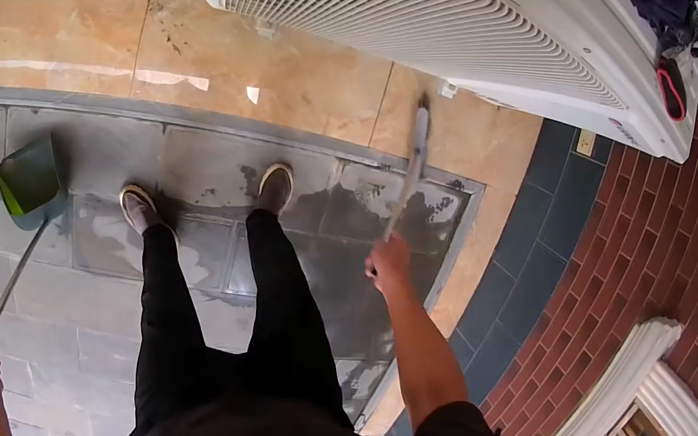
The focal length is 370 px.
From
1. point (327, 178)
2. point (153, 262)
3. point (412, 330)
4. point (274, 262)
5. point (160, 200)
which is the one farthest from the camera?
point (327, 178)

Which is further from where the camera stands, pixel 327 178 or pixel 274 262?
pixel 327 178

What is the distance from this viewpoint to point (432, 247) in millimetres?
1526

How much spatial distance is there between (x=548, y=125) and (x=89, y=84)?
1.780 metres

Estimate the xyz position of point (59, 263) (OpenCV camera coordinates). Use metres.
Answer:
(-1.023, 0.152, 1.002)

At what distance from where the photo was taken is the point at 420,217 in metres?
1.432

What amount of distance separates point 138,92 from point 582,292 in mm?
1643

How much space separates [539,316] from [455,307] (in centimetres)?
43.5

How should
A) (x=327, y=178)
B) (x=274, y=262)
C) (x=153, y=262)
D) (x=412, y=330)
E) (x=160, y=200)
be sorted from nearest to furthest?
(x=412, y=330)
(x=274, y=262)
(x=153, y=262)
(x=160, y=200)
(x=327, y=178)

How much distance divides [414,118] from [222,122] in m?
0.633

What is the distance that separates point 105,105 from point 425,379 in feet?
3.647

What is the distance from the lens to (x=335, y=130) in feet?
3.839

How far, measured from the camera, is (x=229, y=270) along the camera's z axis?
50.12 inches

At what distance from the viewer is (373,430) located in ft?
5.953

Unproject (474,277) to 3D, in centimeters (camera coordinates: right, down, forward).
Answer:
(57.4, 25.8, 158.2)

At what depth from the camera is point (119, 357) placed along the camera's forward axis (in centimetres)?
129.4

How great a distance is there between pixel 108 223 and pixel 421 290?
1.284 m

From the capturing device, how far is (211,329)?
1.300m

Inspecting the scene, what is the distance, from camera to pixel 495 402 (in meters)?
1.364

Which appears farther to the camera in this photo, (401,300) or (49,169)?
(49,169)

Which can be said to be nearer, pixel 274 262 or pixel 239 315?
pixel 274 262

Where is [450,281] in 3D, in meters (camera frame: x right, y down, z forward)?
(0.460, 0.274, 1.582)

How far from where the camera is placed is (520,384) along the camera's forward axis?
128.8 cm
